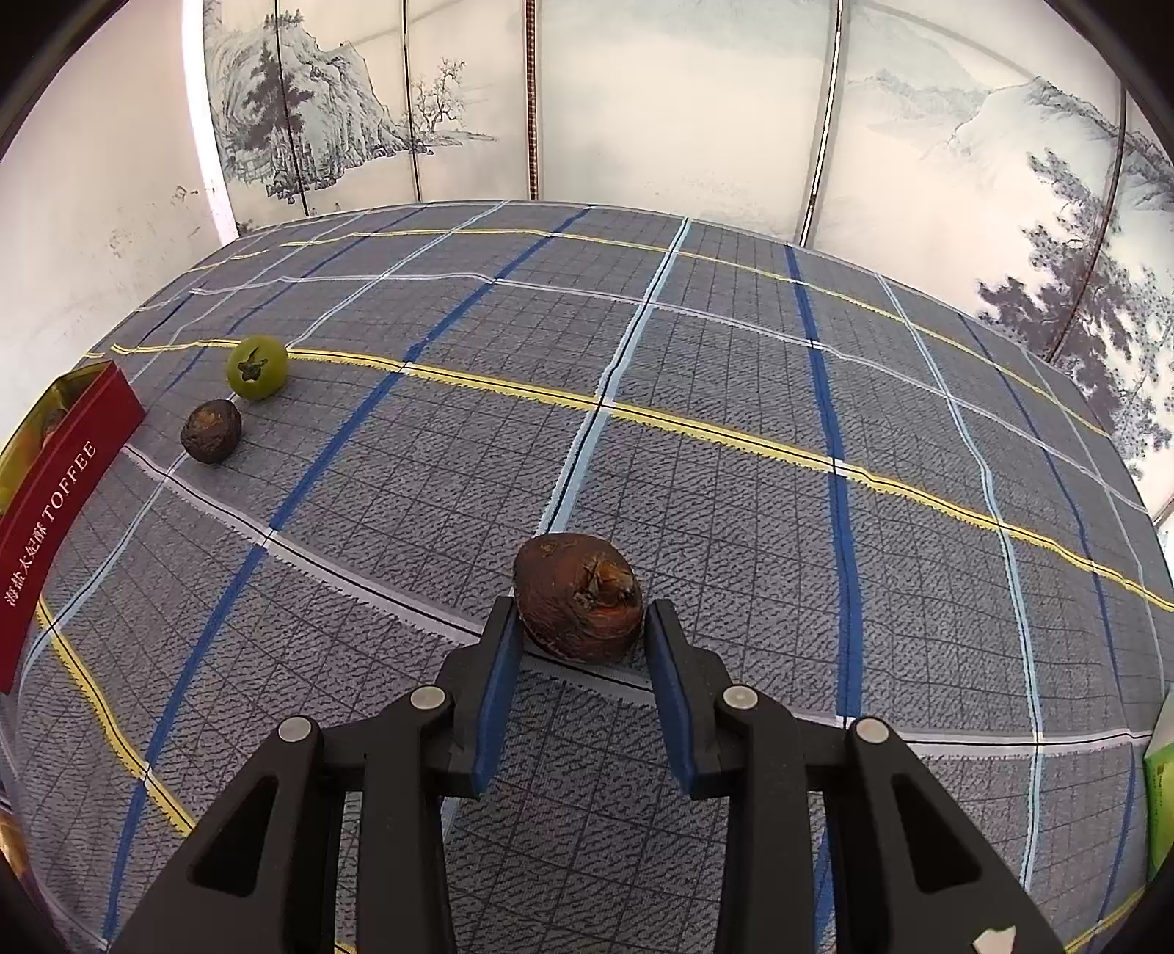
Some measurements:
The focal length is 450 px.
Looking at the large brown fruit near 578,595 and the green tomato, what sits nearer the lens is the large brown fruit.
The small brown fruit near 211,430 sits 161 mm from the camera.
Edge to edge, the large brown fruit near 578,595 spans 33 mm.
